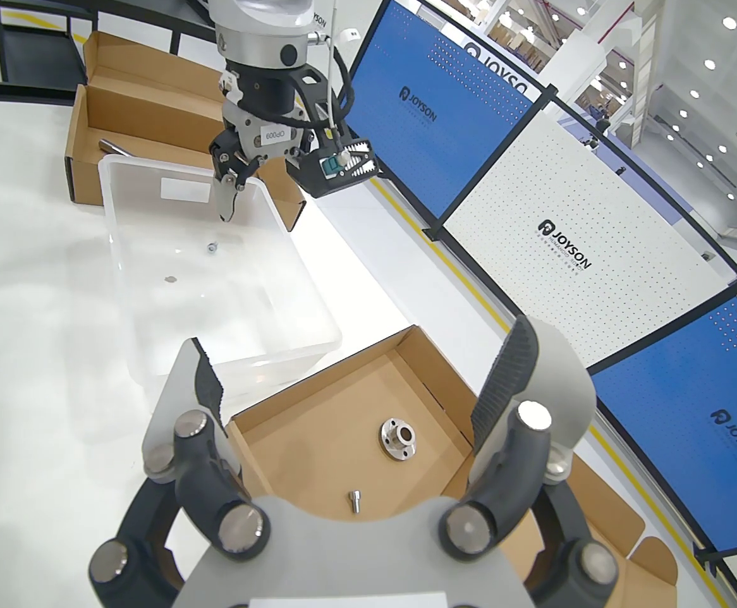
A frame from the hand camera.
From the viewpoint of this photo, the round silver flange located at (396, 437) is 37.6 centimetres away.
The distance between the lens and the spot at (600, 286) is 114.2 centimetres.
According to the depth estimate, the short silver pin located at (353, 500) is 31.7 centimetres from the camera.
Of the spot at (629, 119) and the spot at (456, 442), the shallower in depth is the spot at (456, 442).
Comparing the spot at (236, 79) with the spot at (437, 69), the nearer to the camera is the spot at (236, 79).
